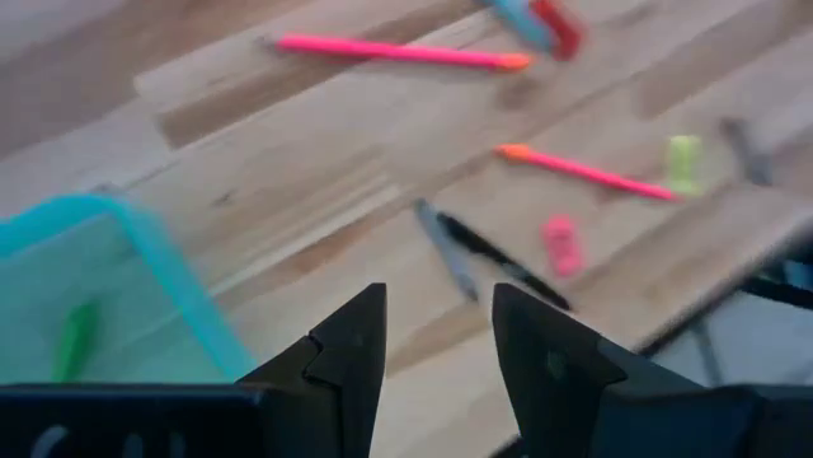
Query: Turned upside down, would this picture show the red eraser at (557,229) on the gripper's left?
Result: Yes
Query: To retreat from the red eraser, should a gripper at the image's centre head left or right in the picture?
Result: Left
